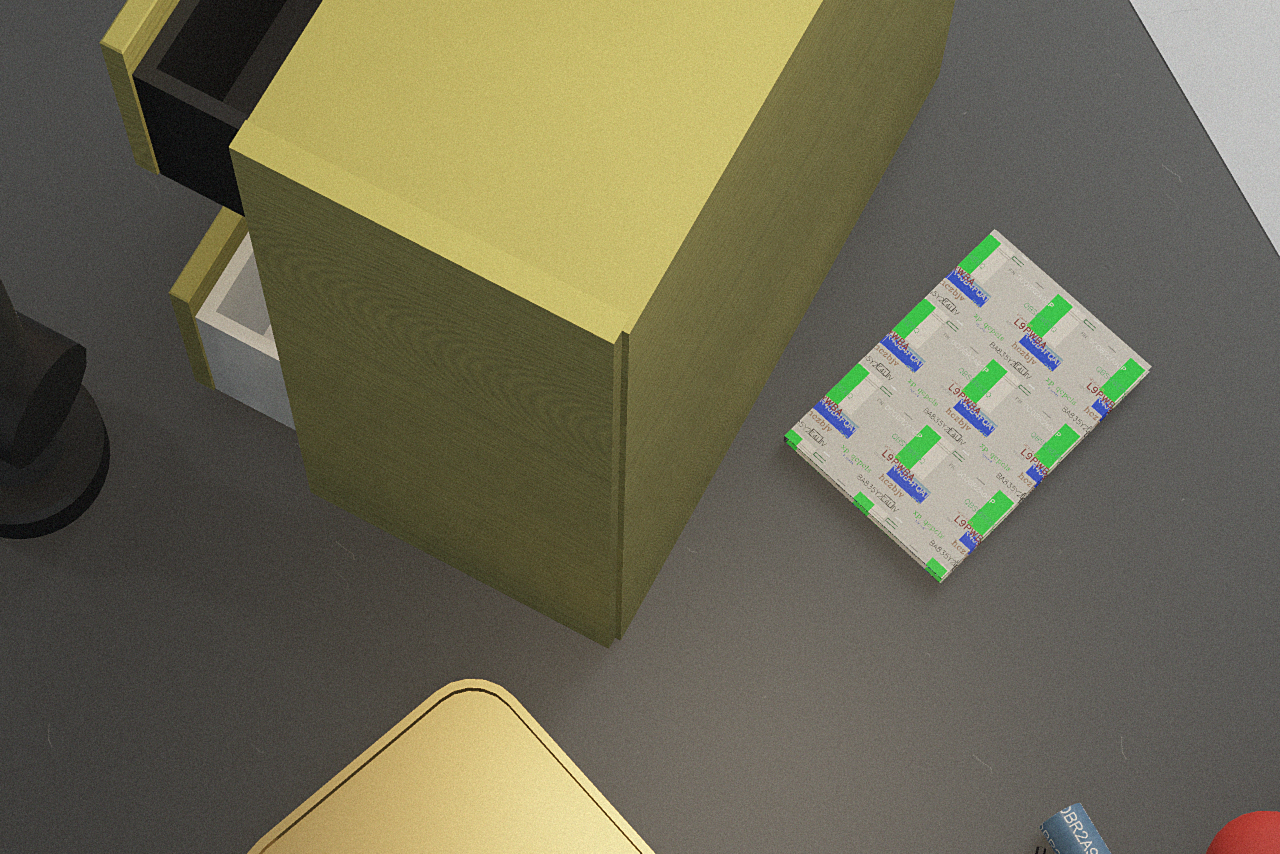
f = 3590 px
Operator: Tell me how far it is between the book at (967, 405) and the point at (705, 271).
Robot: Approx. 42 cm
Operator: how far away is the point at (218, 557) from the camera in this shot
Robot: Approx. 201 cm
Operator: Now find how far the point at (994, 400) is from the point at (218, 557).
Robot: Approx. 45 cm
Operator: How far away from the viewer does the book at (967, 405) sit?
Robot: Approx. 203 cm
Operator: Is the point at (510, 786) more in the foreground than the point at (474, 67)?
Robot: No
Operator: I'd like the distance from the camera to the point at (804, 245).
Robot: Approx. 192 cm
